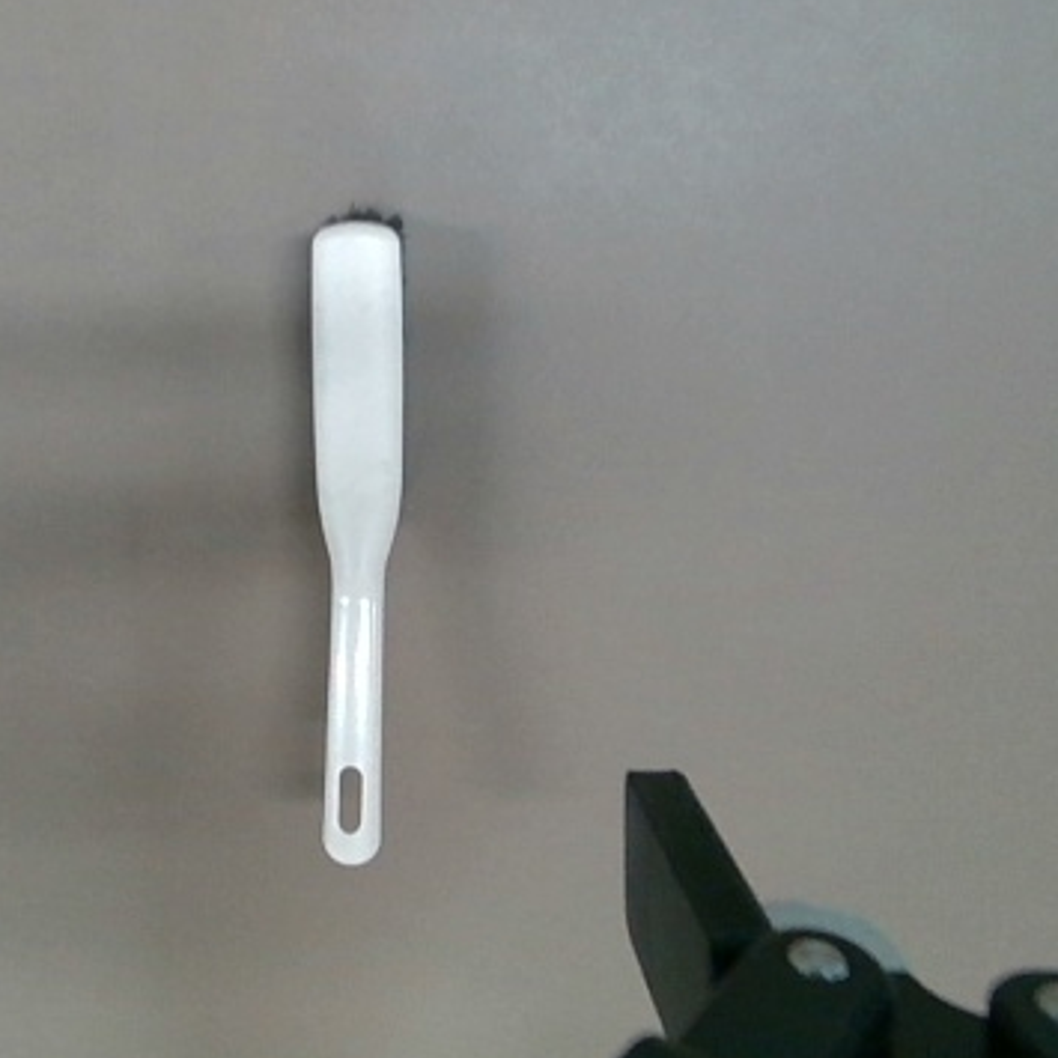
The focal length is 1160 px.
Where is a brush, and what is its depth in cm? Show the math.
Position in the image: (359, 403)
Endpoints: (357, 222), (357, 865)
Apparent span = 865 − 222 = 643 px
Physical span ≈ 29.1 cm
Distance = focal length × physical span / apparent span = 1160 × 29.1 / 643 = 52.5 cm
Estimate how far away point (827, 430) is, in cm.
54.6
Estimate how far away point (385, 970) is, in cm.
60.8
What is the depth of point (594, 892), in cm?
59.2
